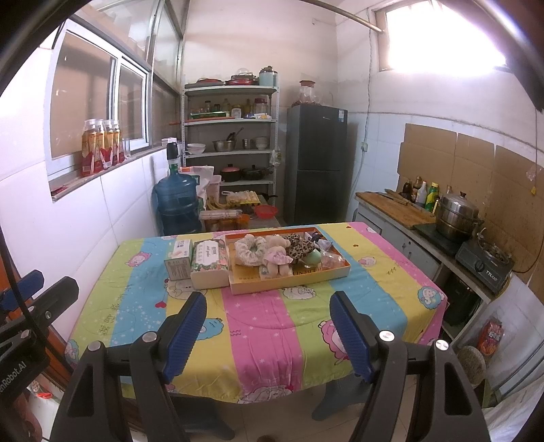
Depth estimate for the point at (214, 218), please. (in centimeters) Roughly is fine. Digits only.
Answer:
127
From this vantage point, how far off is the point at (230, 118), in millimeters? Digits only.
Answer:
1868
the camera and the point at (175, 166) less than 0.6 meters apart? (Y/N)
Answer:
N
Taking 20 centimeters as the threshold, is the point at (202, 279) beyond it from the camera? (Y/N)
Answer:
Y
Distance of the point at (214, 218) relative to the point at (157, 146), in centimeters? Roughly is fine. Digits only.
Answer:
73
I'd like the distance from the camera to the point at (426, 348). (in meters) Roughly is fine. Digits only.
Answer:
0.07
